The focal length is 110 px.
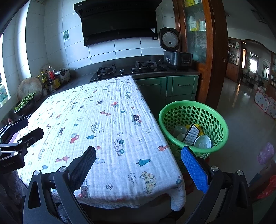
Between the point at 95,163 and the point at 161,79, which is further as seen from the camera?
the point at 161,79

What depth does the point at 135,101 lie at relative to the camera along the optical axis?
1.439ft

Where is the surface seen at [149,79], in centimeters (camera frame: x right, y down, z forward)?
(10.0, -33.0, 88.4)

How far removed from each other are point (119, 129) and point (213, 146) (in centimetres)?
36.7

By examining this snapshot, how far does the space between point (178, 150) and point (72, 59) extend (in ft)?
4.864

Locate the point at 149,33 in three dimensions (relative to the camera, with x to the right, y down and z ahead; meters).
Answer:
(0.140, -1.033, 0.993)

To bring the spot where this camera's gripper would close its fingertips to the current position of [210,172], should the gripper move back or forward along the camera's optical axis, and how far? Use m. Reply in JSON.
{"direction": "back", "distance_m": 0.071}

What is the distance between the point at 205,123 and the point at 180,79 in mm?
660

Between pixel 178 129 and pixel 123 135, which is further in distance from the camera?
pixel 178 129

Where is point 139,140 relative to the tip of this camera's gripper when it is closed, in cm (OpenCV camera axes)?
(0.3, 2.4, 13.7)

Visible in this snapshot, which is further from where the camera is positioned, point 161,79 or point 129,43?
point 129,43

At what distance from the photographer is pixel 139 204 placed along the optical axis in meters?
0.195

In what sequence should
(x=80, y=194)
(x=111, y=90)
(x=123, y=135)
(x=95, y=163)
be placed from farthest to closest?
(x=111, y=90) → (x=123, y=135) → (x=95, y=163) → (x=80, y=194)

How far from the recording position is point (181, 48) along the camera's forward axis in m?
1.124

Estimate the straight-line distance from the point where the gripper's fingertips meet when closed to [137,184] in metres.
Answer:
0.104

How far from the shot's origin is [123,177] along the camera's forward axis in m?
0.191

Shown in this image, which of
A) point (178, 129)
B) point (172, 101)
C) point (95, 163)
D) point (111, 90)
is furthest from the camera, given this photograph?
point (172, 101)

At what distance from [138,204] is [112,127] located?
0.781ft

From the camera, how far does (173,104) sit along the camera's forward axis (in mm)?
423

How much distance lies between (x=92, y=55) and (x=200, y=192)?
1892 millimetres

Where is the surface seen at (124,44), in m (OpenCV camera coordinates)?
(-0.163, -0.900, 1.083)

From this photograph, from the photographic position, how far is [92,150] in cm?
9.6

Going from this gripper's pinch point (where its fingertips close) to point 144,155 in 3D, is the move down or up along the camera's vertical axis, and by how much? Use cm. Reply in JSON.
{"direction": "down", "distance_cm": 5.0}

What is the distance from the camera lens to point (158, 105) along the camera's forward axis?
1067 millimetres

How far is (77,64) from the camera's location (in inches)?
43.03

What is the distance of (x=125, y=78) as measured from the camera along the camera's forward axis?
0.722 metres

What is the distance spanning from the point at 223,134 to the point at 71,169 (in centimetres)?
41.4
